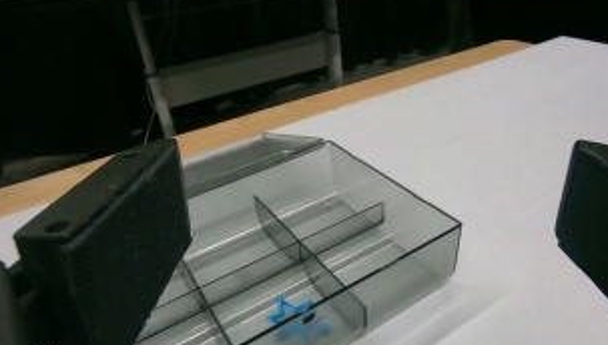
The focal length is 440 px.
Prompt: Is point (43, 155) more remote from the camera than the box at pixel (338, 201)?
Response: yes

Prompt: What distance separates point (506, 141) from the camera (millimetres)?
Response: 369

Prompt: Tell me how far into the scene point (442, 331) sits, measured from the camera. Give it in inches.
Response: 8

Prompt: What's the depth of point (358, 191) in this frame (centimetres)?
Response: 29

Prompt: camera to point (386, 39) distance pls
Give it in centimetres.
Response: 256

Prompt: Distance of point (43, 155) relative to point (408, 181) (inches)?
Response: 80

